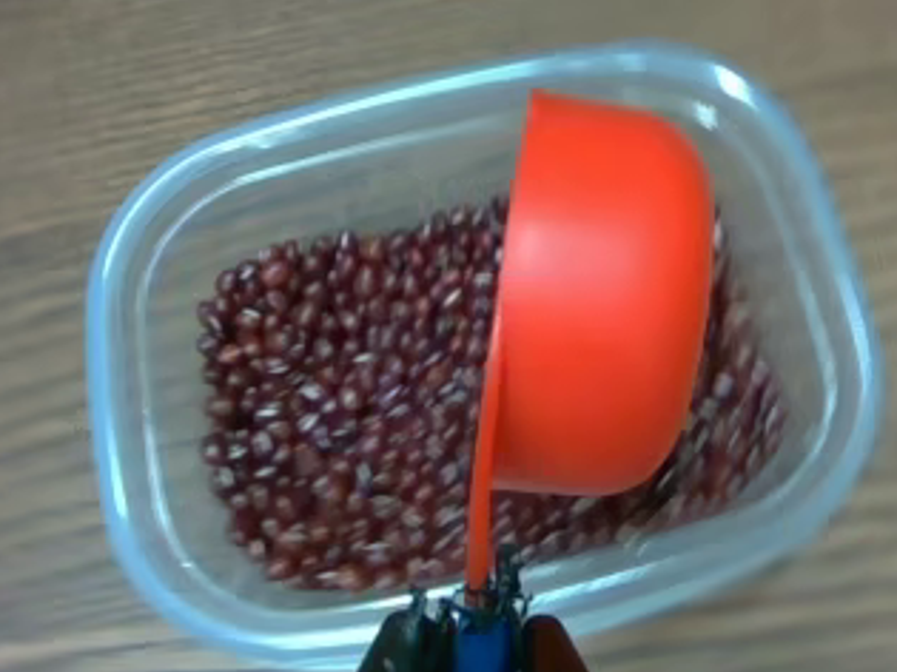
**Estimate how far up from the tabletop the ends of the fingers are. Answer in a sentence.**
The fingertips are 6.0 in off the tabletop.

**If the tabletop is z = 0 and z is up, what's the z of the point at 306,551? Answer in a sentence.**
Relative to the tabletop, the height of the point at 306,551 is 1.4 in.

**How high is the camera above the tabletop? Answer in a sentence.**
The camera is 10.0 in above the tabletop.

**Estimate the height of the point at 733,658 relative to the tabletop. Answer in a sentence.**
Measured up from the tabletop, the point at 733,658 is at 0.0 in.

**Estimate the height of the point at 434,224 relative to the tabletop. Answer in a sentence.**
The point at 434,224 is 1.3 in above the tabletop.

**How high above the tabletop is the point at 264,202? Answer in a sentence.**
Relative to the tabletop, the height of the point at 264,202 is 2.3 in.

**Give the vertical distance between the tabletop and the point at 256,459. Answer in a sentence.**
The point at 256,459 is 1.5 in above the tabletop.

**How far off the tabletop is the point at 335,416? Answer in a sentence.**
Relative to the tabletop, the height of the point at 335,416 is 1.4 in.

